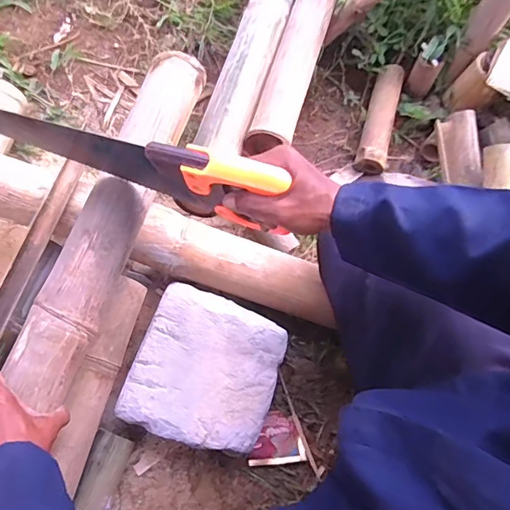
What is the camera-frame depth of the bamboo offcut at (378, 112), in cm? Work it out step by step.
Opposite edges: (395, 64), (366, 175)
Physical size parallel to the image plane: about 22.4 cm
Size in the image = sqrt((395 - 366)^2 + (175 - 64)^2) = 115 px
Focal length: about 450 px
Depth = focal length * physical size / size in the image = 450 * 22.4 / 115 = 87.7 cm
